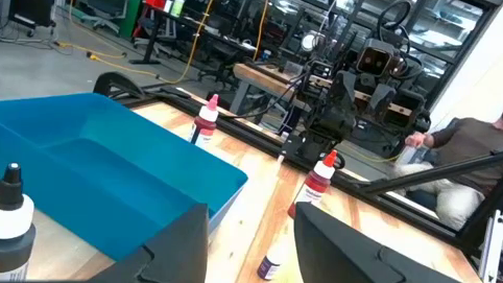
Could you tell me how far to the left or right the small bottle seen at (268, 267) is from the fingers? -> From here, 3.8 cm right.
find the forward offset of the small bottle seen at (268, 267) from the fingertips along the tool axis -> 21.0 cm from the fingertips.
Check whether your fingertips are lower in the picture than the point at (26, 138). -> Yes.
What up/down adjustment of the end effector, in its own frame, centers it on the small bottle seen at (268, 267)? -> You'd move 17.9 cm down.
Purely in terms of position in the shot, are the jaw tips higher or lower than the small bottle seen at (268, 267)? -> The jaw tips are higher in the shot.
